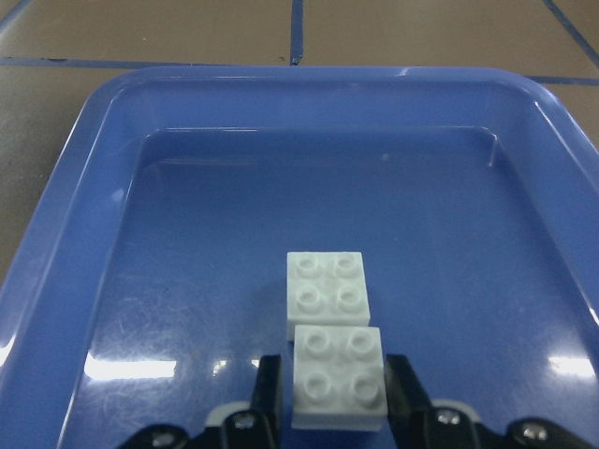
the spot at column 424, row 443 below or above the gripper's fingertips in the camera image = below
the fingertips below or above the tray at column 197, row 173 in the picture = below
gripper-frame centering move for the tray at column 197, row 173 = left 7.1cm; up 7.9cm
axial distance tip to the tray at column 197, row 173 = 9.2cm
